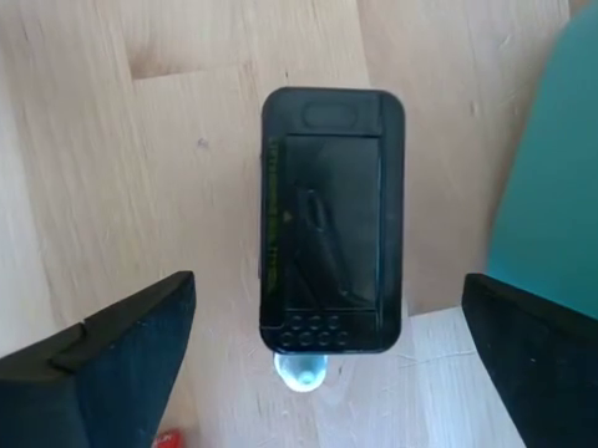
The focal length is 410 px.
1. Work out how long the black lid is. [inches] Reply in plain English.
Probably 2.2 in.
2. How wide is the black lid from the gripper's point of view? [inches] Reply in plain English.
About 1.2 in, judging by the image.
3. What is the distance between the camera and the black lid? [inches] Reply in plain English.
3.2 in.
